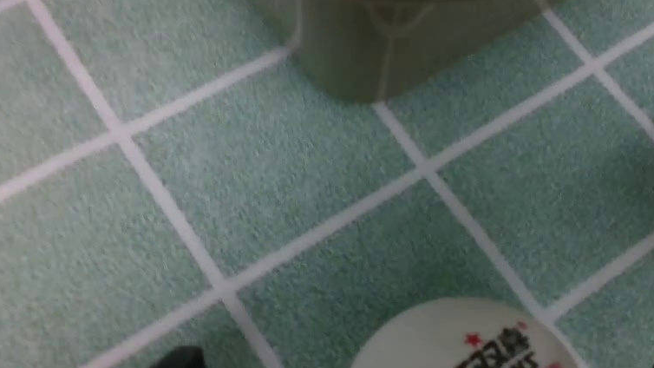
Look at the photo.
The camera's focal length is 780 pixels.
Query: Along the viewing direction, how far away is the spot at pixel [264, 253]?
1: 23.7 centimetres
2: 15.5 centimetres
Result: 2
Query: How much larger is the depth of the spot at pixel [167, 31] than that of the spot at pixel [58, 330]?
1: 12.7 centimetres
2: 6.1 centimetres
3: 2.9 centimetres
4: 26.8 centimetres
Result: 3
Query: What depth does the camera see the spot at pixel [85, 83] at?
1: 11.5 centimetres
2: 17.1 centimetres
Result: 2
Query: Distance of the spot at pixel [237, 266] from camera < 7 centimetres?
1: No
2: Yes
Result: 1
Query: Say the depth of the spot at pixel [211, 145].
1: 16.5 centimetres
2: 10.8 centimetres
Result: 1
Query: Give me the depth of the spot at pixel [192, 98].
1: 16.9 centimetres
2: 10.5 centimetres
Result: 1
Query: So how far is the spot at pixel [237, 266] from the spot at pixel [167, 31]?
1: 3.6 centimetres
2: 5.7 centimetres
3: 2.2 centimetres
Result: 2
